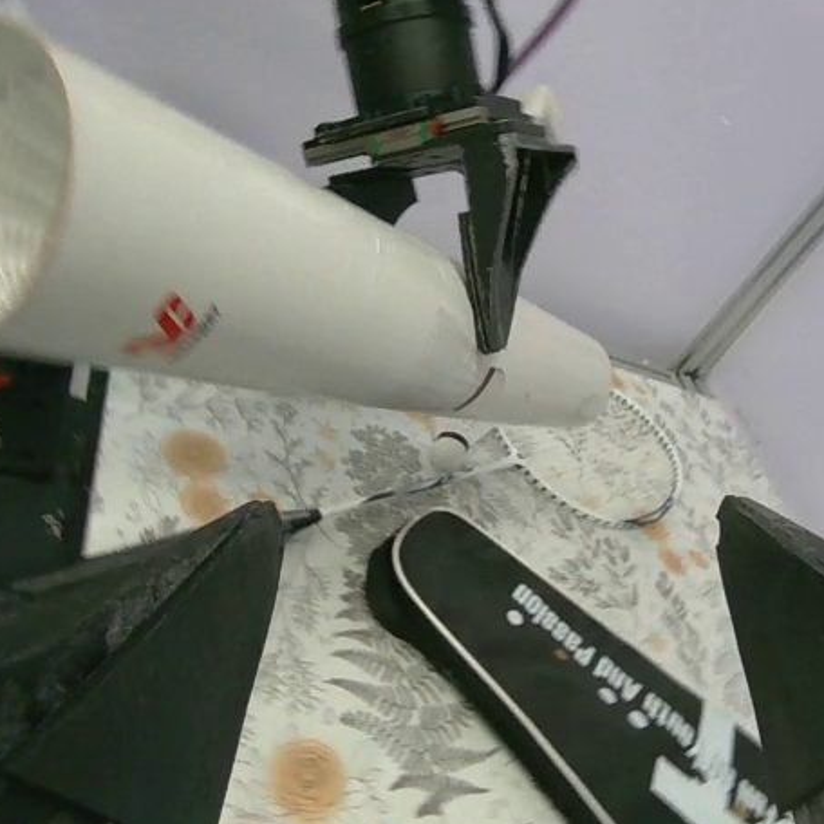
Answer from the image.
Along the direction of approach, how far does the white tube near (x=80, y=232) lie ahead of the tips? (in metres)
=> Approximately 0.039 metres
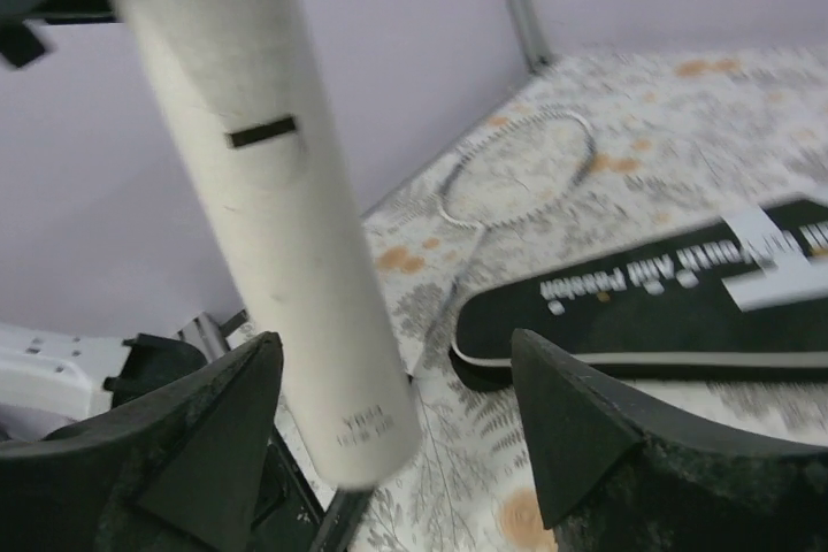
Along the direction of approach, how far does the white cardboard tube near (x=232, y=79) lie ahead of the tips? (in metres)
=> Approximately 0.081 metres
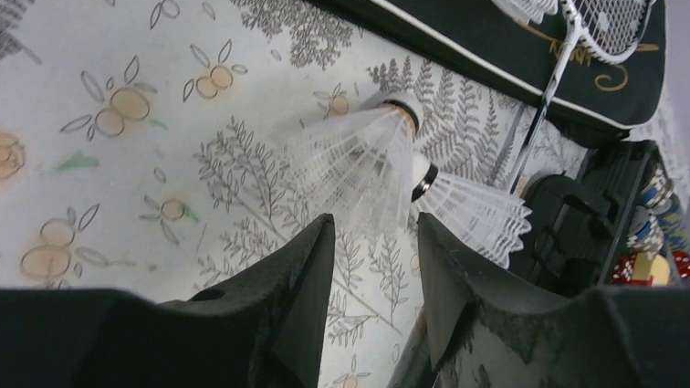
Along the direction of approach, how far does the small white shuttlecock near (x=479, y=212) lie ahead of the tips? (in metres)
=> Approximately 0.045 metres
